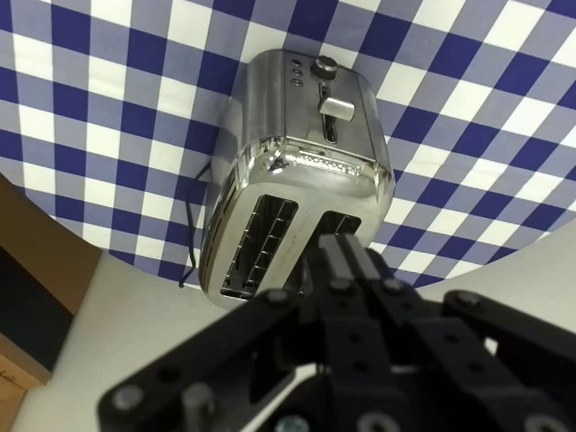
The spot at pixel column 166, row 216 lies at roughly 24.0 inches from the camera.
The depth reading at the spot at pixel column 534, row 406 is 3.1 inches.
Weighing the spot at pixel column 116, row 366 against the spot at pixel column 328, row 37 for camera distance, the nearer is the spot at pixel column 328, row 37.
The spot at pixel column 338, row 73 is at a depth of 17.4 inches.
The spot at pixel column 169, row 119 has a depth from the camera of 20.1 inches.
